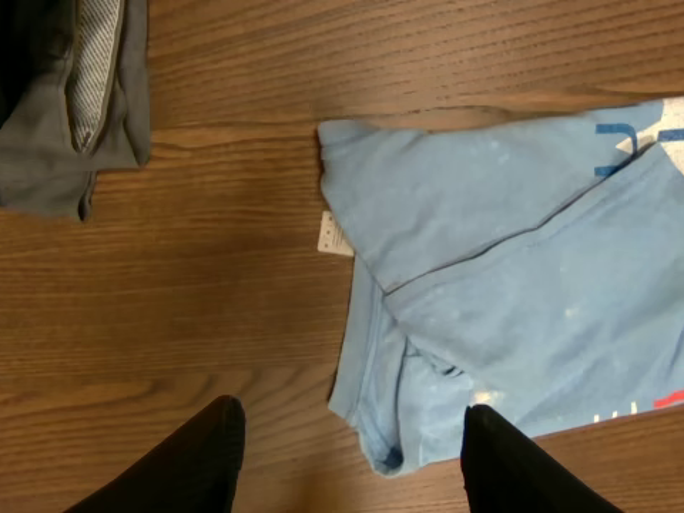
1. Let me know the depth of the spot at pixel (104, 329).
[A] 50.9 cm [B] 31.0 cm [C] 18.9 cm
[B] 31.0 cm
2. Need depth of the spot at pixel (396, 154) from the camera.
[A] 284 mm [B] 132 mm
[A] 284 mm
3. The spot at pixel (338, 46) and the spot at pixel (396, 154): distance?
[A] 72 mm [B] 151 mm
[A] 72 mm
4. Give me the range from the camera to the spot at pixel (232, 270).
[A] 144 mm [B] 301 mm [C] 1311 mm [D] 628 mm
[B] 301 mm
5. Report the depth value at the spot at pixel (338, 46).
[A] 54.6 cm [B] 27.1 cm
[B] 27.1 cm
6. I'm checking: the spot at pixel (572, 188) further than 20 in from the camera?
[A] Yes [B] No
[B] No
